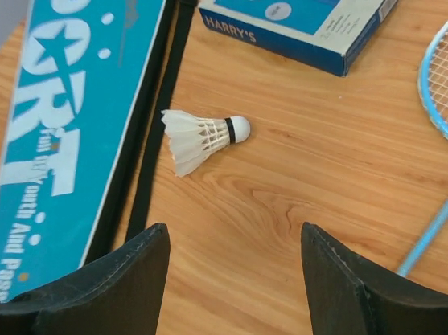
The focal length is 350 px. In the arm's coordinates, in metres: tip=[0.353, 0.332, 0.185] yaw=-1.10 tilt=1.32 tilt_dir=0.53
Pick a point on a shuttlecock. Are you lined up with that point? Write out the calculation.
Shuttlecock: at (202, 136)
Going straight down, the gripper lands at: (276, 290)
Gap right in the image ≈ -0.056 m
Gap up in the image ≈ 0.139 m
Image right, in the arm's axes = (cos(yaw), sin(yaw)) = (cos(-1.10), sin(-1.10)) = (0.454, -0.891)
Image up, in the arm's axes = (-sin(yaw), cos(yaw)) = (0.891, 0.454)
Move = gap right · image right + gap up · image up = -0.056 · (0.454, -0.891) + 0.139 · (0.891, 0.454) = (0.098, 0.113) m
Goal = tip + move = (0.353, 0.332) + (0.098, 0.113) = (0.451, 0.445) m
Length of the move = √(0.098² + 0.113²) = 0.150 m
Lined up (within 0.02 m)? 0.150 ≥ 0.02, so no
